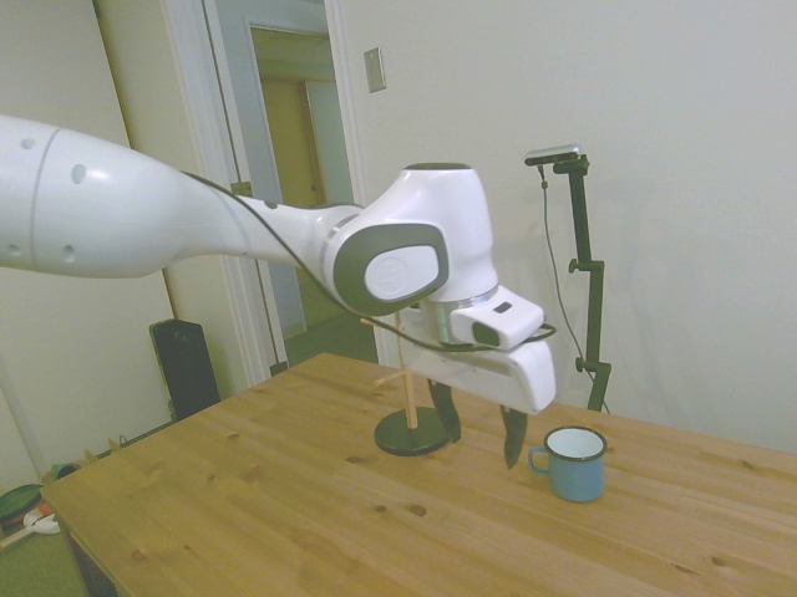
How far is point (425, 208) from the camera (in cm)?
45.1
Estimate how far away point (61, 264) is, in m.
0.35
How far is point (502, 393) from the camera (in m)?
0.51
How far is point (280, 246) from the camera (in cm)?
51.7
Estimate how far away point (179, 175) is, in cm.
40.5
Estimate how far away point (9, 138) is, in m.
0.33
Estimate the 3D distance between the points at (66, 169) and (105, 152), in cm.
3.0
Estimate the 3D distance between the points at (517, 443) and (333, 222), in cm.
31.8
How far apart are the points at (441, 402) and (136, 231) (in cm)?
39.5
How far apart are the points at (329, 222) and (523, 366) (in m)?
0.24
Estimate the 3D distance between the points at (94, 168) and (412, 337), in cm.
36.8
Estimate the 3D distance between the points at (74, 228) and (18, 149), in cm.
6.2
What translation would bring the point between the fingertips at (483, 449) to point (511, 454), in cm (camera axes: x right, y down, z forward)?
2.2, -1.0, -5.1
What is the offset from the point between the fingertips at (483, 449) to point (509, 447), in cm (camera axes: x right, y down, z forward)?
2.0, -2.0, -5.5
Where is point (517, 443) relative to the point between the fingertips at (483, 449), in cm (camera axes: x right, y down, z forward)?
2.9, -2.2, -5.0
